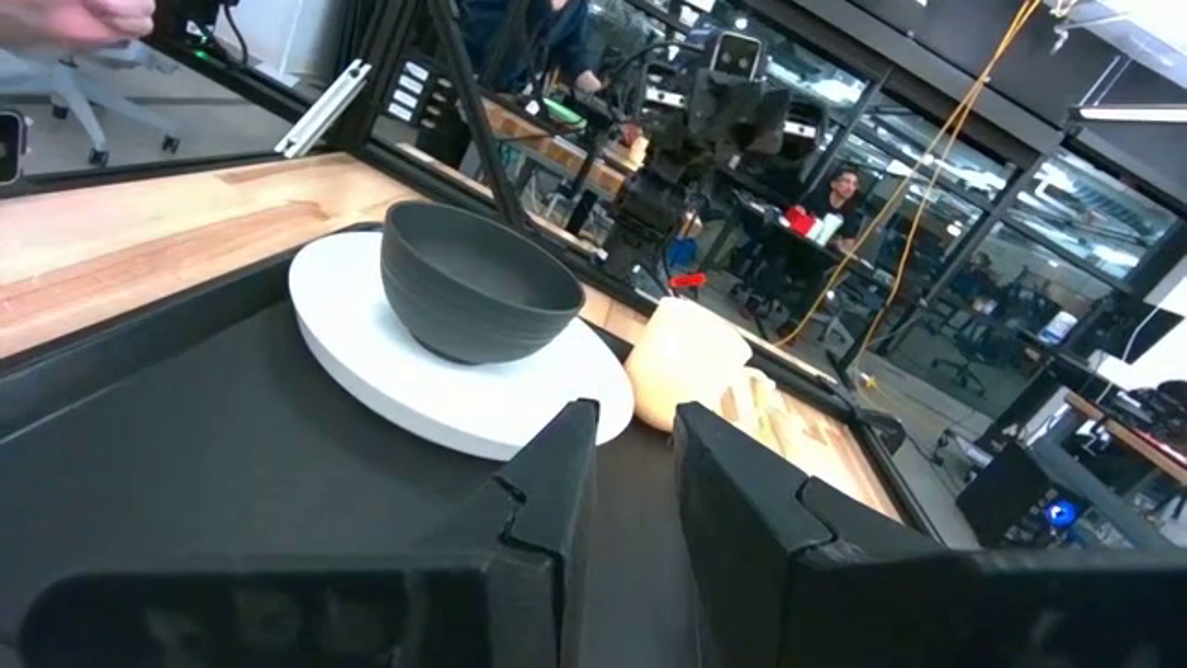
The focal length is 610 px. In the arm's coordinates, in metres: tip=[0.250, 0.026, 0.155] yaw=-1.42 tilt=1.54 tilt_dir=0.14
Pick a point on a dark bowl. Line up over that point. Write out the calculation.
Dark bowl: pixel (485, 295)
Where the gripper would land: below the image
Error right in the image ≈ -0.042 m
Error up in the image ≈ 0.255 m
Image right, in the arm's axes = (cos(yaw), sin(yaw)) = (cos(-1.42), sin(-1.42)) = (0.150, -0.989)
Image up, in the arm's axes = (-sin(yaw), cos(yaw)) = (0.989, 0.150)
Move = error right × image right + error up × image up = -0.042 × (0.150, -0.989) + 0.255 × (0.989, 0.150) = (0.246, 0.080) m
New position = tip + move = (0.250, 0.026) + (0.246, 0.080) = (0.496, 0.106) m
Distance to move = √(0.246² + 0.080²) = 0.259 m
Lined up to begin with (within 0.02 m)? 0.259 ≥ 0.02, so no
